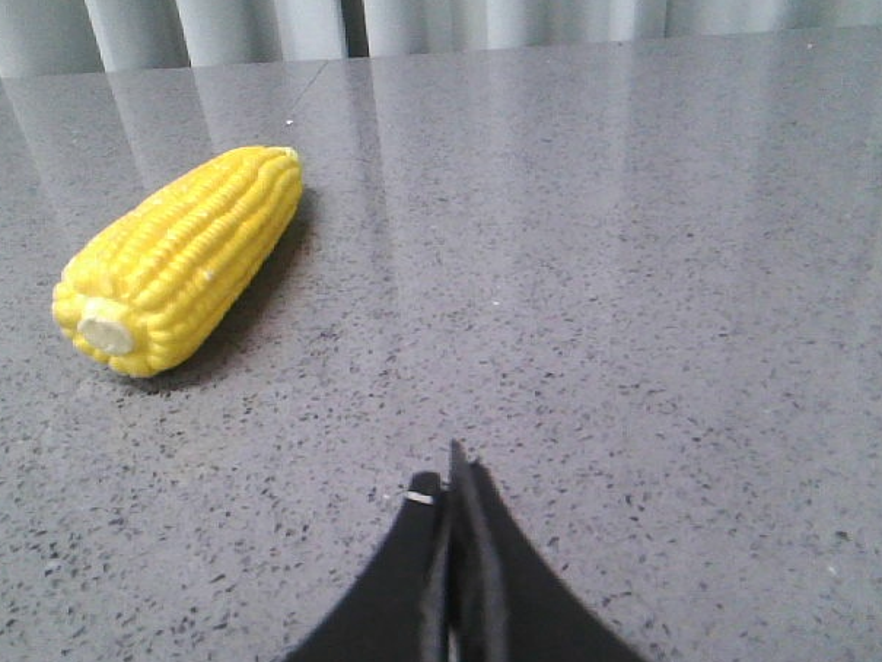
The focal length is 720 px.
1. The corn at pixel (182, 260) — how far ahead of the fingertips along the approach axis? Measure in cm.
13.9 centimeters along the approach axis.
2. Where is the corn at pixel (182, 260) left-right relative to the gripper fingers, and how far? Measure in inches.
Should be 3.6 inches to the left.
